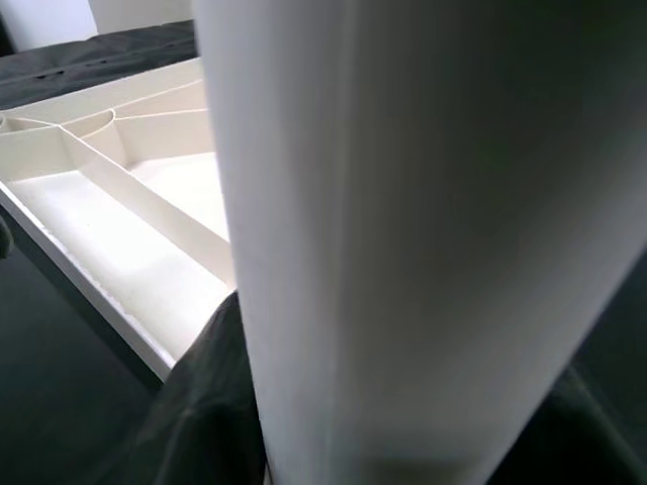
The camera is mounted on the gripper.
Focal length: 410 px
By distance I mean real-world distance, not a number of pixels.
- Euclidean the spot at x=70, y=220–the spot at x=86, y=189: 36 millimetres
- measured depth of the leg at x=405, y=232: 49 millimetres
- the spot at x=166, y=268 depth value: 195 millimetres
